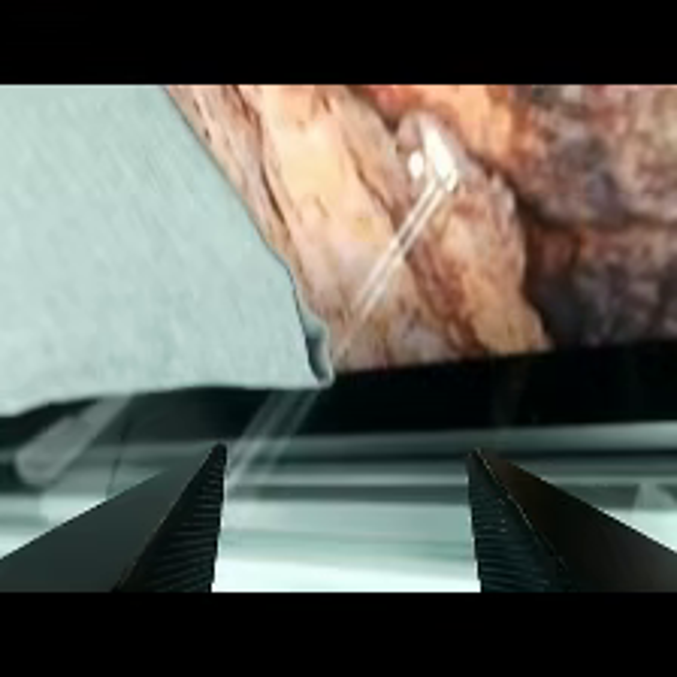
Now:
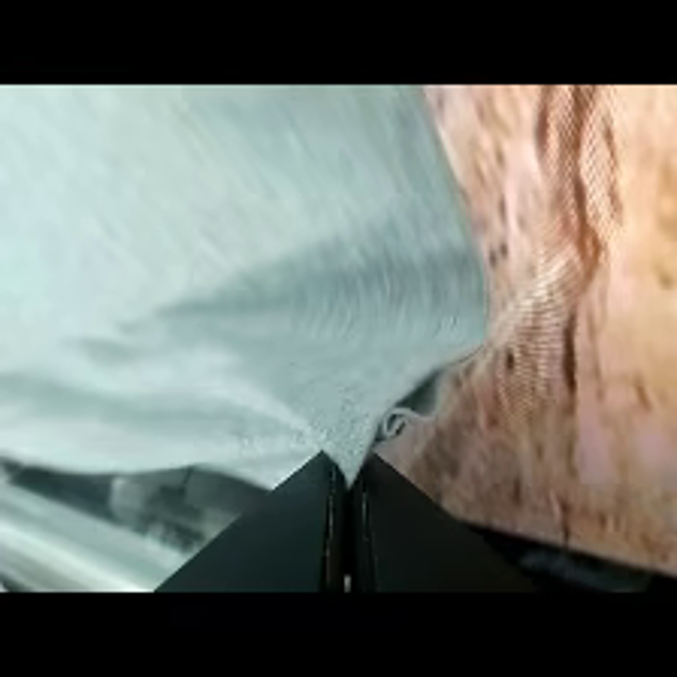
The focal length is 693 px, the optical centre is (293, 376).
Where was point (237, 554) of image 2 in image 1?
on the gripper
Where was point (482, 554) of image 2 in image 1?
on the gripper
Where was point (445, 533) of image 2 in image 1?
on the gripper
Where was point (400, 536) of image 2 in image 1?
on the gripper
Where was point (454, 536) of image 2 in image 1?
on the gripper
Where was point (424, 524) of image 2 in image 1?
on the gripper
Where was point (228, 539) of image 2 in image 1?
on the gripper
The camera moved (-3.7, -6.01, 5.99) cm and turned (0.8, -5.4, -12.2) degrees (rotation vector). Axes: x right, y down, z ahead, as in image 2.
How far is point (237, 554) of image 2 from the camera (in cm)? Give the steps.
Match in image 1: it moves with the camera, so can't triangulate
Estimated depth ~ 11.4 cm
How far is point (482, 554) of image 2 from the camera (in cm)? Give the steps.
Match in image 1: it moves with the camera, so can't triangulate
Estimated depth ~ 11.5 cm
